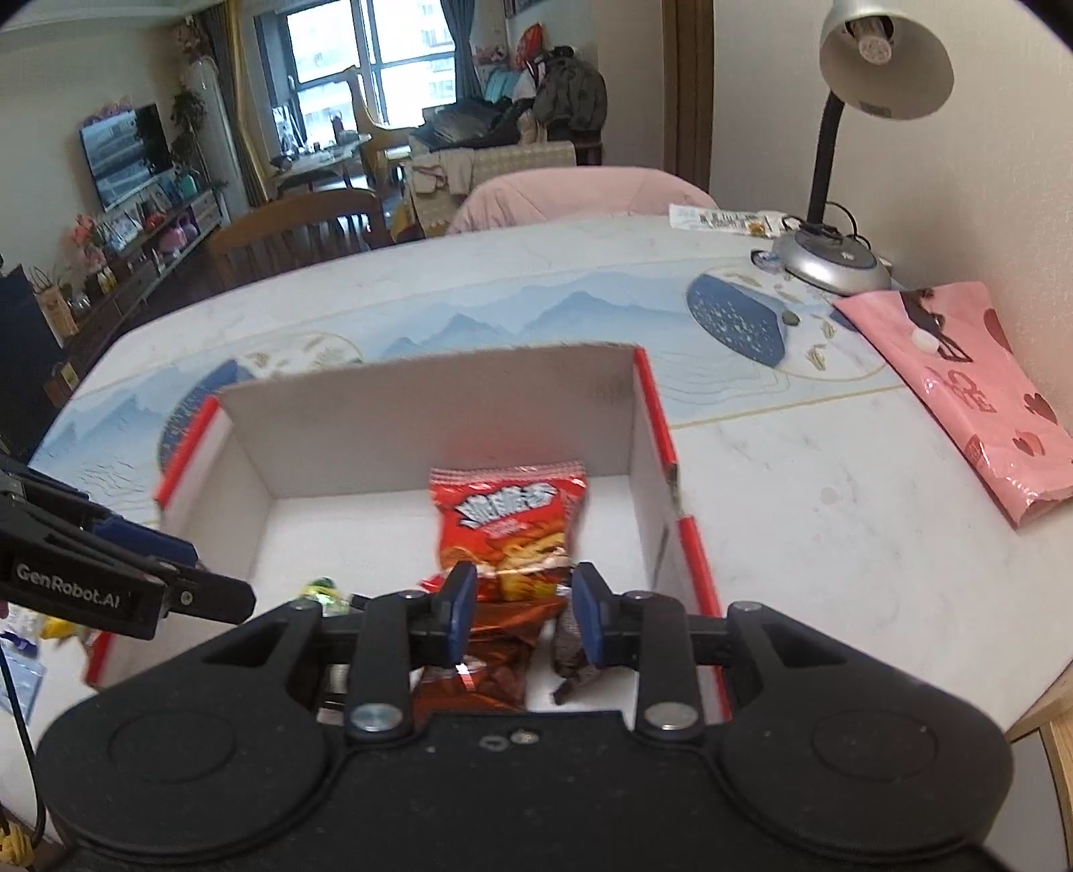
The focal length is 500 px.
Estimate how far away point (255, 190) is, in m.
3.756
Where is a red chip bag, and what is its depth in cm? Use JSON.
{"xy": [504, 519], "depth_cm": 29.3}
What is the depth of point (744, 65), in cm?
76.3
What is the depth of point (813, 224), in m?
0.566
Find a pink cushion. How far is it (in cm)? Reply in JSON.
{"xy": [564, 192], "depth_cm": 79.4}
